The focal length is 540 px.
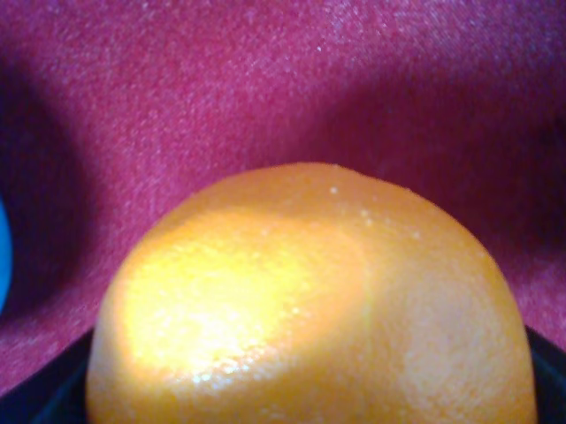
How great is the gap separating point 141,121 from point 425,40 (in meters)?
0.089

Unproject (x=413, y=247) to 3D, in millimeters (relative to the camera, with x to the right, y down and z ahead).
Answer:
(19, 5, 77)

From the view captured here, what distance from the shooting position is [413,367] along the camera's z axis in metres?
0.070

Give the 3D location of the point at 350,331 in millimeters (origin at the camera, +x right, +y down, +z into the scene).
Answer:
(9, 16, 70)

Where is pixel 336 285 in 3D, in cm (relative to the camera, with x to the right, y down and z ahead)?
(0.7, 1.0, 7.2)

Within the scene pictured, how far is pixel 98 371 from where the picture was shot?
79 millimetres

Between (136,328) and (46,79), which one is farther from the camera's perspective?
(46,79)

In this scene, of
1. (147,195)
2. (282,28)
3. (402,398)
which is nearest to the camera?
(402,398)

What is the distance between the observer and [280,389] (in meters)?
0.067

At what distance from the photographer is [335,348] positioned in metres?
0.069

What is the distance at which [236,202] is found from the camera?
0.271 feet

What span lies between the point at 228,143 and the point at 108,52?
4.4 cm

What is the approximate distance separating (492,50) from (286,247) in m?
0.114

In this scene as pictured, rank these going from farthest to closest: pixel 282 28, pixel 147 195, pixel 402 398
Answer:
pixel 147 195
pixel 282 28
pixel 402 398

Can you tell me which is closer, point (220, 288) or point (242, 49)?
point (220, 288)

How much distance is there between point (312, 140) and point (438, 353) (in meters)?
0.106

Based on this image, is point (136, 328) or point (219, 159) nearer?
point (136, 328)

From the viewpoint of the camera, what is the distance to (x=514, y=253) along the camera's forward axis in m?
0.179

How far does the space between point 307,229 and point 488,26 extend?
0.110m

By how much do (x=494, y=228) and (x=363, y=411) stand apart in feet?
0.408

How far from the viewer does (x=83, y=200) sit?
0.180 meters

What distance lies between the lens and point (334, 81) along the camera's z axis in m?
0.161

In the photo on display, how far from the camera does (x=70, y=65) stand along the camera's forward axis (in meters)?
0.164
